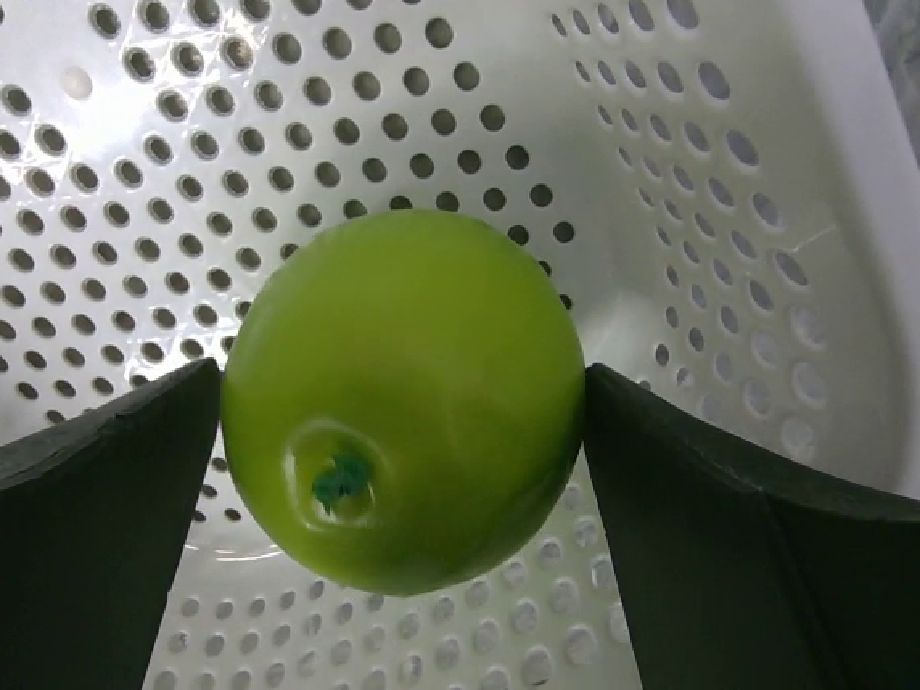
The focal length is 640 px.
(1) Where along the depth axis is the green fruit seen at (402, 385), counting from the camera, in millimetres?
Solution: approx. 111 millimetres
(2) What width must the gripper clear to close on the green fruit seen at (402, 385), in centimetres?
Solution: approx. 7.1 centimetres
